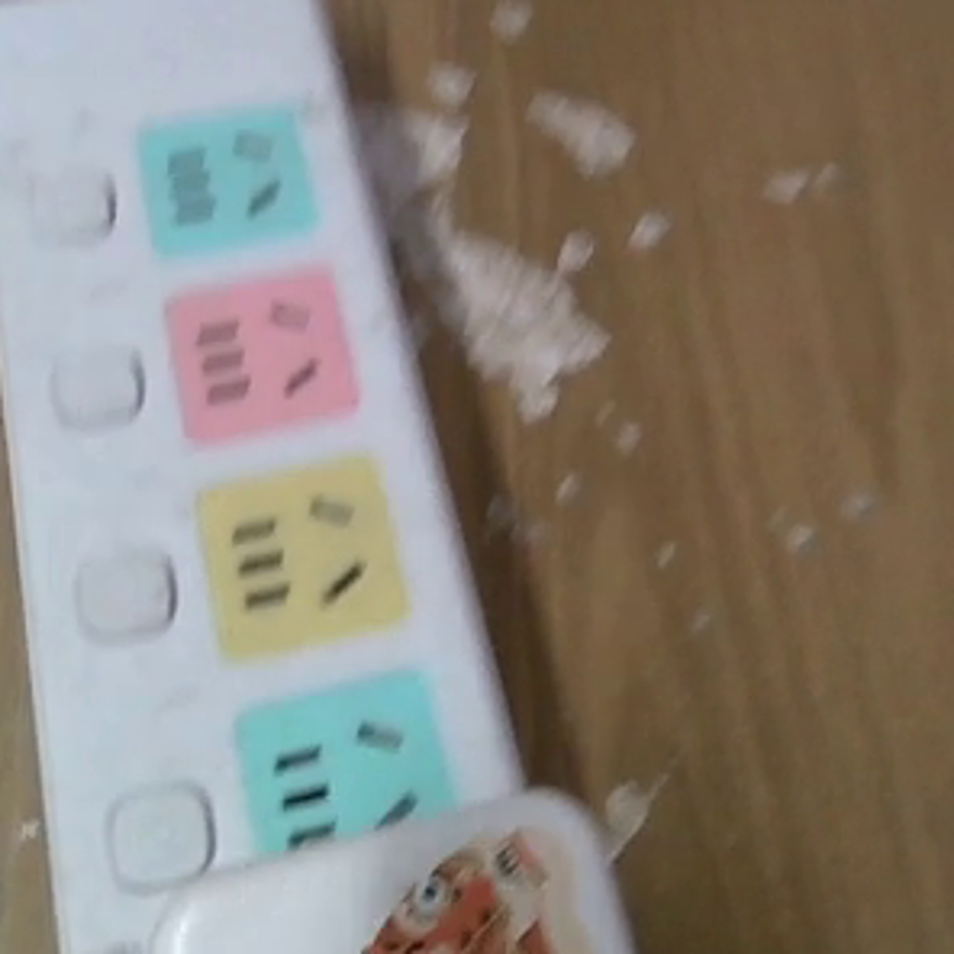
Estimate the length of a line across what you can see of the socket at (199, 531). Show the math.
Actual size ≈ 7.8 cm
Edges: (18, 550), (450, 505)
Size in the image = √((450 - 18)² + (550 - 505)²) = 434 px
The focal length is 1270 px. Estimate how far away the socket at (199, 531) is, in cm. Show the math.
Depth = focal length × actual size / size in the image = 1270 × 7.8 / 434 = 22.8 cm
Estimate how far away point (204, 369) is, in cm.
24.4
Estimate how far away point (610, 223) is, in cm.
30.4
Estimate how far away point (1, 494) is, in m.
0.260
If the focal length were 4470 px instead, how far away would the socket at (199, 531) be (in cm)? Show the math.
Depth = focal length × actual size / size in the image = 4470 × 7.8 / 434 = 80.3 cm
